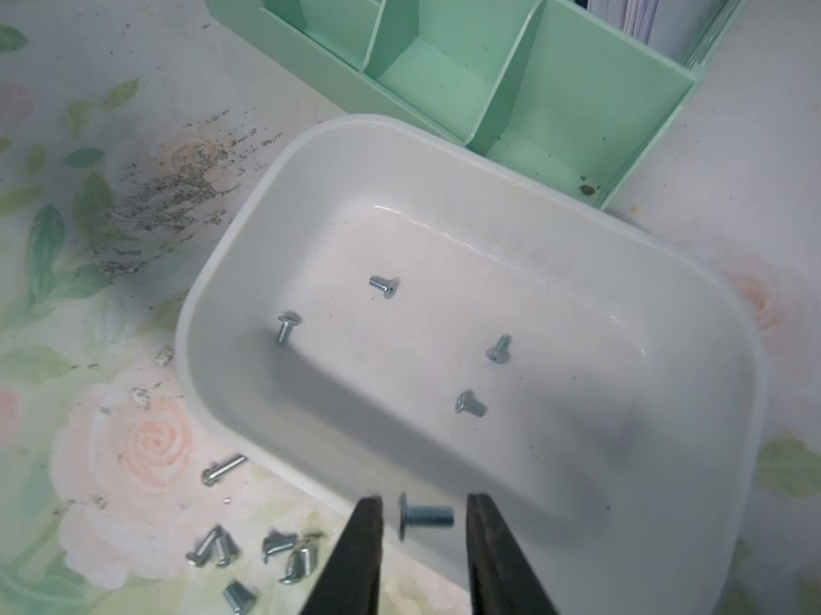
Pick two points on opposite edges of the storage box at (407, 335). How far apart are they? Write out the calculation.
True size ~ 24.6 cm
Endpoints: (217, 247), (748, 492)
Size in the image = sqrt((748 - 217)**2 + (492 - 247)**2) = 585 px
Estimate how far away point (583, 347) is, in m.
0.226
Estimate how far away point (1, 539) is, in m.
0.201
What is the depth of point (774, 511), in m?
0.206
